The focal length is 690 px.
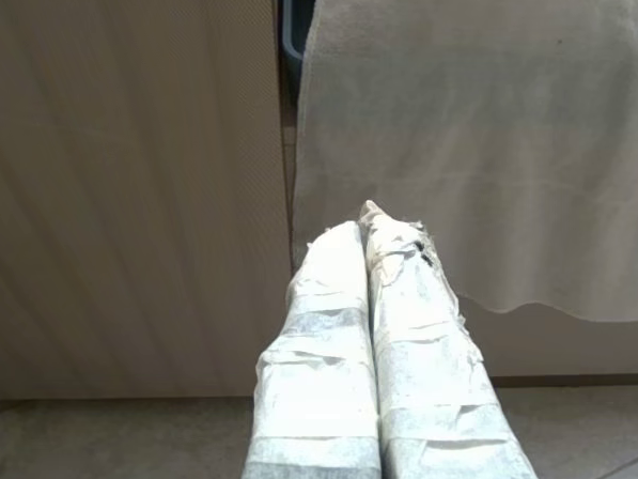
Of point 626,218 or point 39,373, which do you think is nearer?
point 626,218

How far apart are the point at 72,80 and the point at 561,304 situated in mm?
413

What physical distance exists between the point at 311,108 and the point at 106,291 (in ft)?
0.773

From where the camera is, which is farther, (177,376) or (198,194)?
(177,376)

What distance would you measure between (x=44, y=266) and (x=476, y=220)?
309 mm

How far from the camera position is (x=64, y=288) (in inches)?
20.69

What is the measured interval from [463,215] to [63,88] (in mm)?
265

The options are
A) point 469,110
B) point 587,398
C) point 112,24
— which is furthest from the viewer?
point 587,398

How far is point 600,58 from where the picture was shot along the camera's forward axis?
1.251 ft

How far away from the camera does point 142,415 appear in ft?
2.465

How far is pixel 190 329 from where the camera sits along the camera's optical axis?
23.00 inches

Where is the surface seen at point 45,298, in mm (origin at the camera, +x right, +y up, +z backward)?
(-214, -47, -538)

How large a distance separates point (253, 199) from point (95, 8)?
0.508ft

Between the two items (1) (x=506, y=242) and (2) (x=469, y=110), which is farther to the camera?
(1) (x=506, y=242)

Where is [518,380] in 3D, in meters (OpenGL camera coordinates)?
(0.221, -0.156, -0.764)

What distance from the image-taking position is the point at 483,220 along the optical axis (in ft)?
1.583

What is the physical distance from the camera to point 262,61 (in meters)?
0.345

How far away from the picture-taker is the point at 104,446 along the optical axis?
28.79 inches

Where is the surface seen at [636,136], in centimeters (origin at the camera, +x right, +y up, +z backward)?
(19.0, 6.1, -42.0)

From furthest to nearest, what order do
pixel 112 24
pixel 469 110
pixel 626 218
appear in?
pixel 626 218, pixel 469 110, pixel 112 24

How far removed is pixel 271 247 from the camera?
484 millimetres

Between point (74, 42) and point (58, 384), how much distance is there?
17.39 inches

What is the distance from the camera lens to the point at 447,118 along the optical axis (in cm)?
40.4
